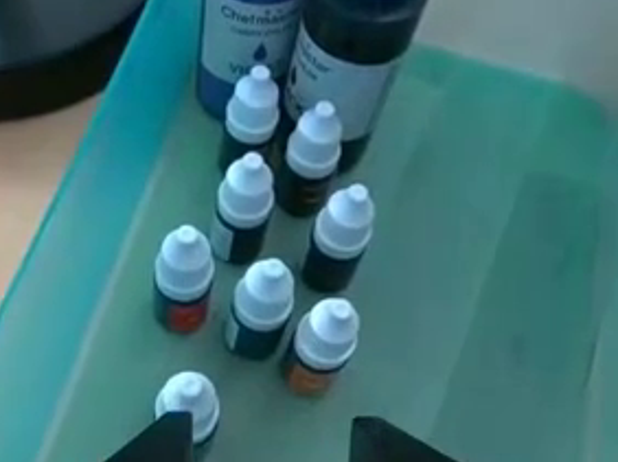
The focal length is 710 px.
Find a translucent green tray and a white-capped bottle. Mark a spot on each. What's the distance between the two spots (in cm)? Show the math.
Translucent green tray: pixel (553, 292), depth ≈ 25.9 cm
White-capped bottle: pixel (261, 309), depth ≈ 21.3 cm
Gap across the image ≈ 11.0 cm
Depth gap = 25.9 - 21.3 = 4.6 cm
Straight-line distance = sqrt(gap across the image^2 + depth gap^2) = sqrt(11.0^2 + 4.6^2) = 11.9 cm
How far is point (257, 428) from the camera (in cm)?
23.0
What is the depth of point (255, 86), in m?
0.232
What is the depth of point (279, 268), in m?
0.207
